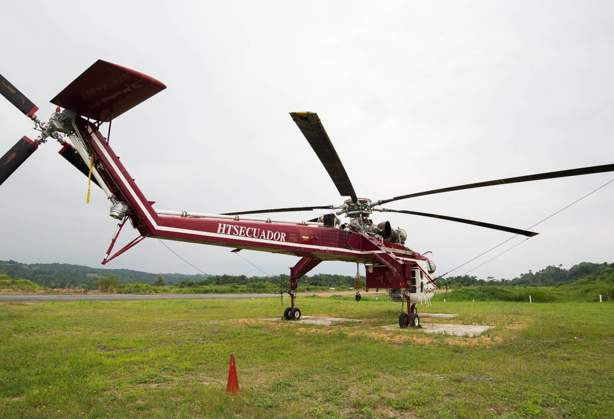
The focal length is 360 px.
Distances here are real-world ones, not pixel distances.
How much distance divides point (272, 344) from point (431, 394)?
5986 mm

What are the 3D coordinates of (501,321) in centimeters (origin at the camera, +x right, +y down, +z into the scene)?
(863, 502, 1614)

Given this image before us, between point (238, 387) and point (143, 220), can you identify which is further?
point (143, 220)

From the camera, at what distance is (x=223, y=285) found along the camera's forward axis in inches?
2258

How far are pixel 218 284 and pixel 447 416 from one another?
6195cm

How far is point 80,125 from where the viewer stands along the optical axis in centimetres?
796

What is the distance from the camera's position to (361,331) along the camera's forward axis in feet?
43.8

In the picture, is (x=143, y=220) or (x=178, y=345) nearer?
(x=143, y=220)

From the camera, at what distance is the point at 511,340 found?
36.5 feet

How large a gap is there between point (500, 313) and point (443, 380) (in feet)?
51.9

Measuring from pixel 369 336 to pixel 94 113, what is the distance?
10.4m

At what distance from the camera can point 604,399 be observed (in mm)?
5540

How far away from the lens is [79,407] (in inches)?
205

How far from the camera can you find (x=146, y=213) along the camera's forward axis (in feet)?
28.8

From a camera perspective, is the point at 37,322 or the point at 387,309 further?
the point at 387,309

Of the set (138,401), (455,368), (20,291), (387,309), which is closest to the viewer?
(138,401)

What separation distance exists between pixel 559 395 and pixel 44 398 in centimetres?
815

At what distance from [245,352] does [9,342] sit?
23.2 feet

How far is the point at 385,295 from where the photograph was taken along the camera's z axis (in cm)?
4492

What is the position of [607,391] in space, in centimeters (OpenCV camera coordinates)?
(487, 296, 594)

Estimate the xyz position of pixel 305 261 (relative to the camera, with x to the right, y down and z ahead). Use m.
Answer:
(-0.10, 2.48, 16.75)

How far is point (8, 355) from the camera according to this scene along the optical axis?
335 inches

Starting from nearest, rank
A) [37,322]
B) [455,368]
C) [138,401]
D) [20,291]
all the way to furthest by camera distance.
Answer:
[138,401] → [455,368] → [37,322] → [20,291]
